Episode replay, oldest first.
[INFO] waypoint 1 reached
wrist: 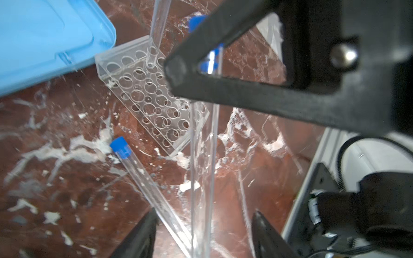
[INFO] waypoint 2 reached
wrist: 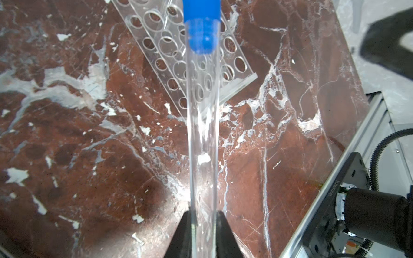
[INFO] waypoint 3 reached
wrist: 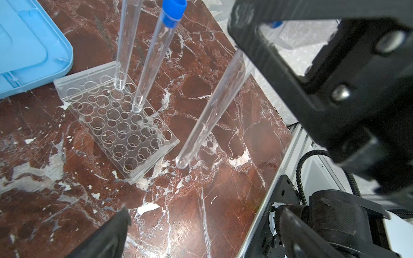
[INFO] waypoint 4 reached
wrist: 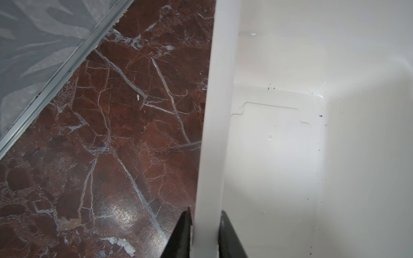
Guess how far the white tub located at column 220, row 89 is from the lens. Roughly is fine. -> approximately 8 centimetres
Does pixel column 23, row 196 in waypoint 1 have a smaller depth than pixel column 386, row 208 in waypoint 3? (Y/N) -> Y
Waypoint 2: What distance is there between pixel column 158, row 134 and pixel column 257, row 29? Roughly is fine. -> approximately 19 centimetres
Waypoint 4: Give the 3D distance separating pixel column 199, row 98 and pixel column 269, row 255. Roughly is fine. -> approximately 26 centimetres
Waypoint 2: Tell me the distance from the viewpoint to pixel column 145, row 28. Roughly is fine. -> approximately 14 centimetres
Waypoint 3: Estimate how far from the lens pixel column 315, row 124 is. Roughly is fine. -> approximately 8 centimetres
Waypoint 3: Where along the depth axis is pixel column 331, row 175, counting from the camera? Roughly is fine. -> approximately 50 centimetres
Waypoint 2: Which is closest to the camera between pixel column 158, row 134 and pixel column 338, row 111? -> pixel column 158, row 134
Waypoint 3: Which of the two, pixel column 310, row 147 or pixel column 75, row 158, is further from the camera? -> pixel column 310, row 147
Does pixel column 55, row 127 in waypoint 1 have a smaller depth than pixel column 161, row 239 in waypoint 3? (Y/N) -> Y
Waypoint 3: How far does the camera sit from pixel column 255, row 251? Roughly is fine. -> approximately 26 centimetres
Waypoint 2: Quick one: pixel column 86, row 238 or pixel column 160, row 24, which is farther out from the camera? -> pixel column 160, row 24
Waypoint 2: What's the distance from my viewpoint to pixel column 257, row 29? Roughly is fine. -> approximately 21 centimetres
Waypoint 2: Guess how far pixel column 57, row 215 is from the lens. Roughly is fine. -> approximately 10 centimetres
